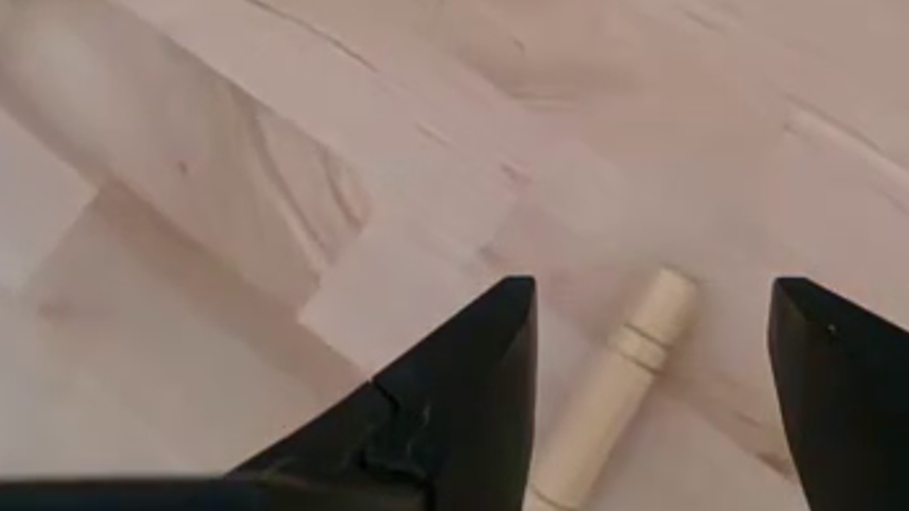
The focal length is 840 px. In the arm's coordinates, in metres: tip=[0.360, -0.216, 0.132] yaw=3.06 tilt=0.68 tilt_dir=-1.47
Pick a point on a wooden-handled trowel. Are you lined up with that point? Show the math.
Wooden-handled trowel: at (603, 400)
Going straight down, the gripper lands at: (691, 395)
Gap right in the picture: about -0.023 m
Gap up in the picture: about -0.003 m
Picture right, in the arm's axes = (cos(yaw), sin(yaw)) = (cos(3.06), sin(3.06)) = (-0.997, 0.082)
Picture up, in the arm's axes = (-sin(yaw), cos(yaw)) = (-0.082, -0.997)
Move = gap right * picture right + gap up * picture up = -0.023 * (-0.997, 0.082) + (-0.003) * (-0.082, -0.997) = (0.023, 0.001) m
Goal = tip + move = (0.360, -0.216) + (0.023, 0.001) = (0.383, -0.215) m
Distance to move = sqrt(0.023^2 + 0.001^2) = 0.023 m
Lined up (within 0.02 m)? 0.023 >= 0.02, so no
